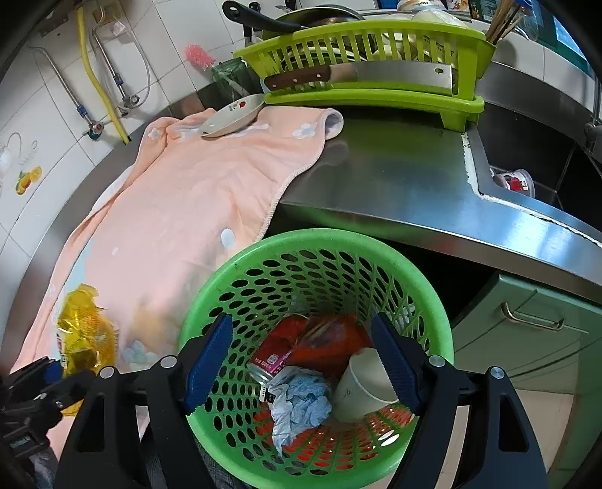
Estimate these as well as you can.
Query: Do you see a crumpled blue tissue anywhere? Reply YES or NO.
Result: YES
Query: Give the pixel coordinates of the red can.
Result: <278, 354>
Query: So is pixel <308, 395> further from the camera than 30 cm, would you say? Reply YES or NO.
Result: NO
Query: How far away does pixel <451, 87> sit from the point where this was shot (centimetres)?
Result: 20.1
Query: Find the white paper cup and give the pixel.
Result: <365, 384>
